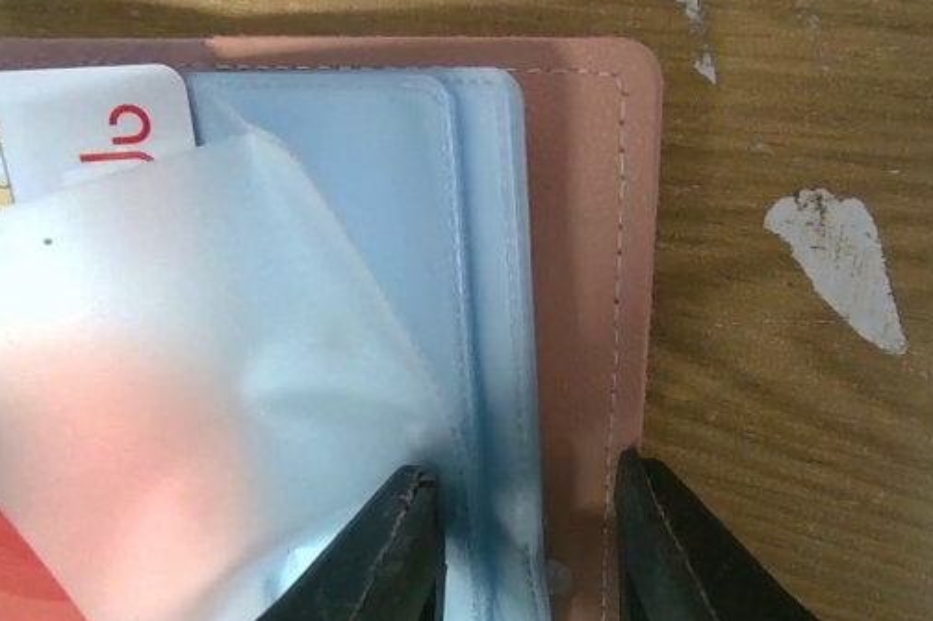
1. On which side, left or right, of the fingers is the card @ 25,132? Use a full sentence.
To reach the card @ 25,132, the hand has to go left.
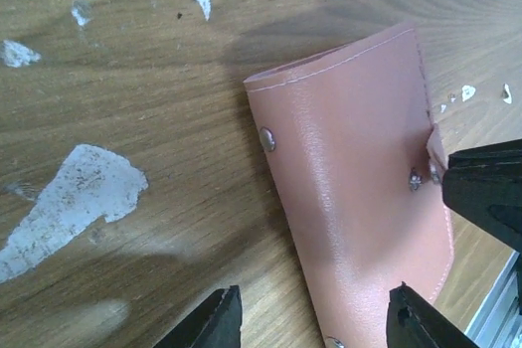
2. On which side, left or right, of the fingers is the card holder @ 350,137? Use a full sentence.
To reach the card holder @ 350,137, the hand has to go right.
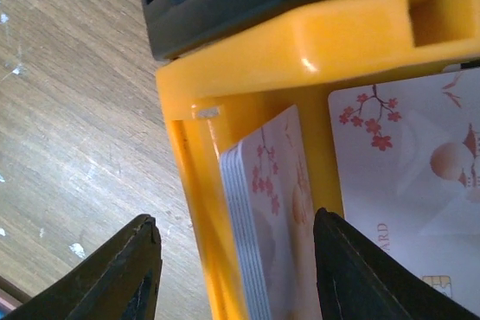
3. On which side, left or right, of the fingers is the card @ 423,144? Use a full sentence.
To reach the card @ 423,144, the hand has to go right.
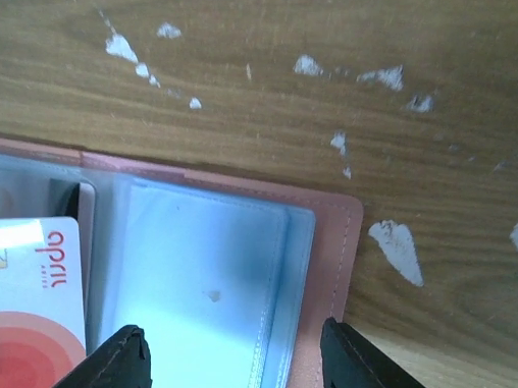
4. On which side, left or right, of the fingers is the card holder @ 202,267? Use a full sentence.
To reach the card holder @ 202,267, the hand has to go left.
